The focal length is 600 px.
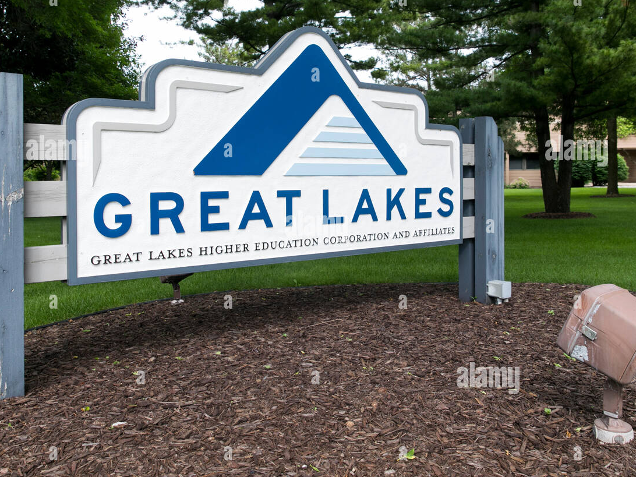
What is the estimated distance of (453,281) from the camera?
760 centimetres

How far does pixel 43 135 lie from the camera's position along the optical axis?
3.69 m

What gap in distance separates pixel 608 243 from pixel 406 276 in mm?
5783

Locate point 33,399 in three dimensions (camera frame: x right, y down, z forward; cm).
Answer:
(-169, 96, 355)

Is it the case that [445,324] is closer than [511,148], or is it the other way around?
[445,324]

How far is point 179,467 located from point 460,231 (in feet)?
13.5

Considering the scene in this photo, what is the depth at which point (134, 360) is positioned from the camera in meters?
4.22

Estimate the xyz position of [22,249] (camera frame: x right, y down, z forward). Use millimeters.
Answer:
(-1751, 66, 3565)

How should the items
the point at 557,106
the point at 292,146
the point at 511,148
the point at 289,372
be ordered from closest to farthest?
the point at 289,372
the point at 292,146
the point at 557,106
the point at 511,148

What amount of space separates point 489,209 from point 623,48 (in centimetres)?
720

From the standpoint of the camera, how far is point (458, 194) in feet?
20.0

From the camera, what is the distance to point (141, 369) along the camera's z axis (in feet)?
13.2

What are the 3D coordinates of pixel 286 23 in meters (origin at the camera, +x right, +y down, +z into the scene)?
(-0.91, -6.17, 17.44)

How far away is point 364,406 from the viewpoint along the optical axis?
342 cm

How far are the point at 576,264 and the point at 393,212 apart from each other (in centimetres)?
456

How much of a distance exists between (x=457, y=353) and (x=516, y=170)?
60.6 metres

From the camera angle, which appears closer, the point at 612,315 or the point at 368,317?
the point at 612,315

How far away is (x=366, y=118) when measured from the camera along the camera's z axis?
5366 millimetres

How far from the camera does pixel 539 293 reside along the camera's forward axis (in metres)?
6.39

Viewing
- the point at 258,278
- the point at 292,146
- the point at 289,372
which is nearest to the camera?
the point at 289,372

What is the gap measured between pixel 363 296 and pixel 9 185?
3.69 metres

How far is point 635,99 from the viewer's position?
13.6 m

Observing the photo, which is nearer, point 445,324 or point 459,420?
point 459,420
